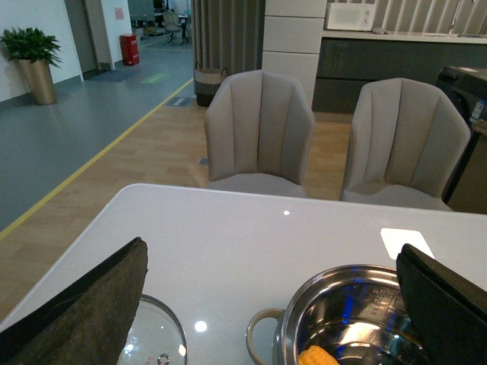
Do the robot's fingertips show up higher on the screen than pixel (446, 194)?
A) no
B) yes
A)
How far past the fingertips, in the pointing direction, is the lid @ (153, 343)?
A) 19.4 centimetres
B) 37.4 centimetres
A)
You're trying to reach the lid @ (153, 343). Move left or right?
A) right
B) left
B)
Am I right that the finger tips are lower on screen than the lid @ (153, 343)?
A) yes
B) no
B)
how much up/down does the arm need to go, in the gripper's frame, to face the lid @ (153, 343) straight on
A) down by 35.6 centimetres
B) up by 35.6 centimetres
A)
